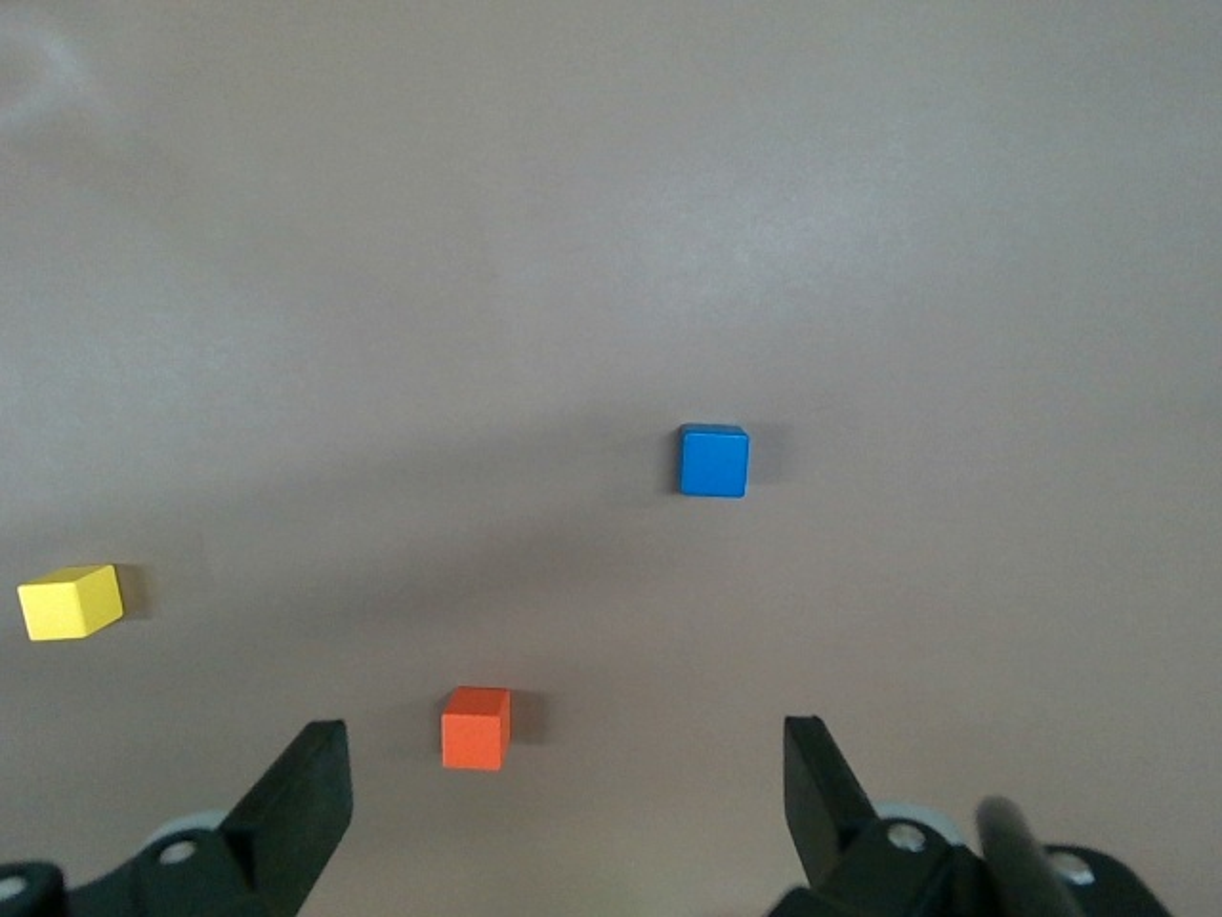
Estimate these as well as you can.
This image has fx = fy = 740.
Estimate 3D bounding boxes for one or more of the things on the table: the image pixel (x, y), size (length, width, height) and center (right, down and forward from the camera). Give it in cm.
blue cube: [713, 457]; [5.1, 5.1, 4.7]; [7.9, -0.1, 58.3] cm
orange cube: [476, 721]; [5.4, 5.0, 5.2]; [-11.3, 23.0, 63.8] cm

